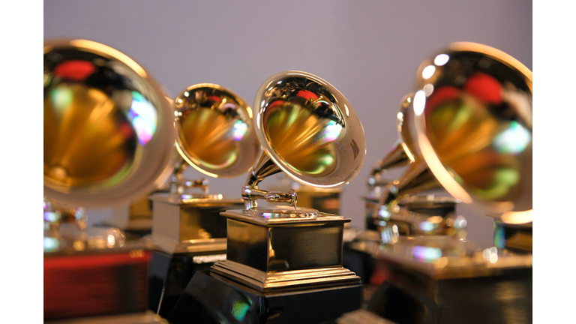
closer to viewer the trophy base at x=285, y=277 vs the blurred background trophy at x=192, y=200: trophy base
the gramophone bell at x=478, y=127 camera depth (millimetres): 550
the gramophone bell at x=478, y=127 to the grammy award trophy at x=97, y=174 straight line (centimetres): 29.7
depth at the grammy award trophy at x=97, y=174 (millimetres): 455
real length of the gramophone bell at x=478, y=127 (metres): 0.146
